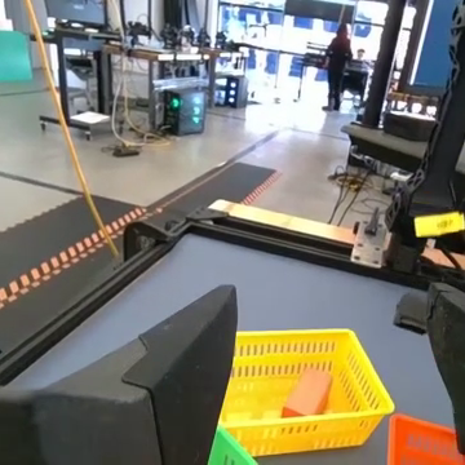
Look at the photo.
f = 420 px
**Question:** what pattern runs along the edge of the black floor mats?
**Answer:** orange and black dashes

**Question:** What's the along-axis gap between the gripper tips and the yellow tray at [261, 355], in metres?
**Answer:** 0.268 m

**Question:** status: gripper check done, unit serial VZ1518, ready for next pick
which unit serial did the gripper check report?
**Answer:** VZ1518

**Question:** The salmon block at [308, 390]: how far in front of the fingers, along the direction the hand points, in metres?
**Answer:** 0.226 m

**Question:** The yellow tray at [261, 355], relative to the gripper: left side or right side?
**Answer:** Left

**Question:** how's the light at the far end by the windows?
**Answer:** very bright, washed out

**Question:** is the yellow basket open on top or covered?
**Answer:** It's open on top.

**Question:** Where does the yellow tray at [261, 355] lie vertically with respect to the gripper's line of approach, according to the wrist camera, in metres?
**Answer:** Down: 0.208 m

